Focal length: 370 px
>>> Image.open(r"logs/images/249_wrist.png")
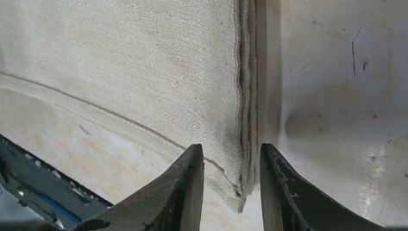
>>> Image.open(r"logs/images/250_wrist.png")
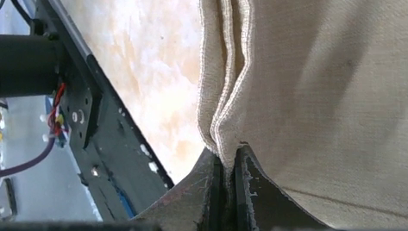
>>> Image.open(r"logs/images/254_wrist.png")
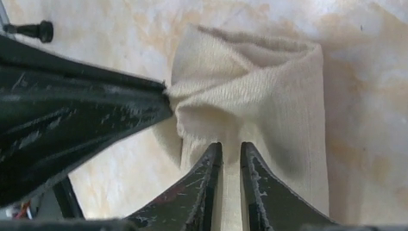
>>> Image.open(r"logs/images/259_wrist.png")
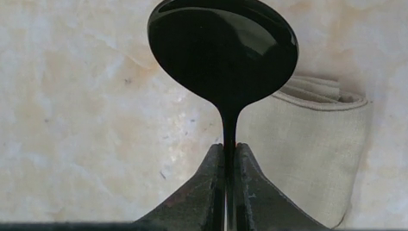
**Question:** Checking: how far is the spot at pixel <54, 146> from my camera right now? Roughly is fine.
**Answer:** 36 cm.

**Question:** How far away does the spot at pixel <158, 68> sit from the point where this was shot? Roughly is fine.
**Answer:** 30 cm.

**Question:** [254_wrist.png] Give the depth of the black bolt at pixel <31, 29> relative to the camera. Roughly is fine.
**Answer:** 39 cm.

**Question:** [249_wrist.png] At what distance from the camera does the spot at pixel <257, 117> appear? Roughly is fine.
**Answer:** 15 cm.

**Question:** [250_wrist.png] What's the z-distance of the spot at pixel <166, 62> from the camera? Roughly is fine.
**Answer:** 25 cm.

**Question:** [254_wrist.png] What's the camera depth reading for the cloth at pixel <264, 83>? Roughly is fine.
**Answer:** 13 cm.

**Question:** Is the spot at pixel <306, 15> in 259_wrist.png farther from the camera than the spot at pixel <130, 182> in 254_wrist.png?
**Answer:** No.

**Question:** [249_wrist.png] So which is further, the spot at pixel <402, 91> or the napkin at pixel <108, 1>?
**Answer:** The napkin at pixel <108, 1>.

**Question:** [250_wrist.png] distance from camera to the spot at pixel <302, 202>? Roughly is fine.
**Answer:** 16 cm.

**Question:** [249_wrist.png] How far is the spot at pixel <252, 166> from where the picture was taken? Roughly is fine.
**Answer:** 16 cm.

